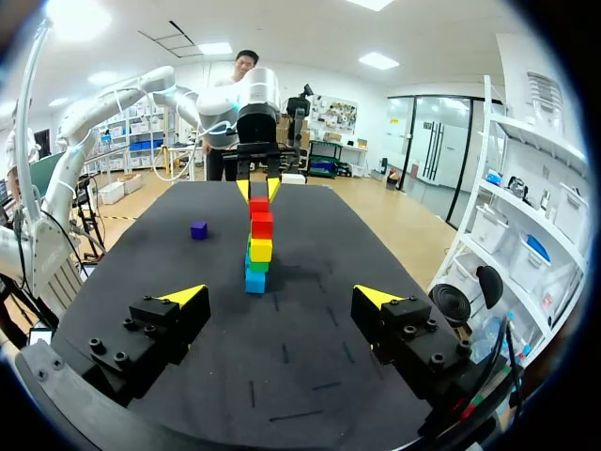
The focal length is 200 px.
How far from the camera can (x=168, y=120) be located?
3.462m

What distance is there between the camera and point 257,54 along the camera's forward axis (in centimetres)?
303.5

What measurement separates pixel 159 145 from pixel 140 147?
19.02 inches

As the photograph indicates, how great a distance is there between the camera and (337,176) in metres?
4.335

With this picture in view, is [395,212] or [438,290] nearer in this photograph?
[438,290]

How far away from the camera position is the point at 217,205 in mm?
587

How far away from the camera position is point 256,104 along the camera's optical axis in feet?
0.979

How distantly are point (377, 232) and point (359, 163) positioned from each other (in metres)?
3.071

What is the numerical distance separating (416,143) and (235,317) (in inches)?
181.75

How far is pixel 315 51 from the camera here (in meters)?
2.777

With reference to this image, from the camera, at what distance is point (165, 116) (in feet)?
10.757

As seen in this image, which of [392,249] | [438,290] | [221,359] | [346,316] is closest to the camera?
[221,359]

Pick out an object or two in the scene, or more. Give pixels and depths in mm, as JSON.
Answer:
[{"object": "purple cube", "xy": [198, 228], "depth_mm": 406}]

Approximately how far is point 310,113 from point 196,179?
2.898 m

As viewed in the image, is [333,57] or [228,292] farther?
[333,57]

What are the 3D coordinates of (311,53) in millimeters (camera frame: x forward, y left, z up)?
(2892, -470, 3286)

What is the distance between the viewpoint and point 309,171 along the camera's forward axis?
13.198ft

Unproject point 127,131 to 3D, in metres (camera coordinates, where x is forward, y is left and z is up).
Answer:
(3.118, 3.699, 2.030)
